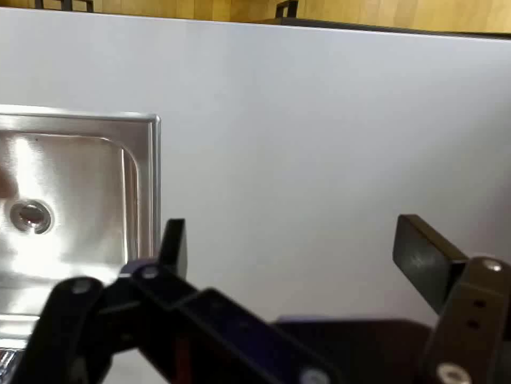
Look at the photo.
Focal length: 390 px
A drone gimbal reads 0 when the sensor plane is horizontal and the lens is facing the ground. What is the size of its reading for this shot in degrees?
24°

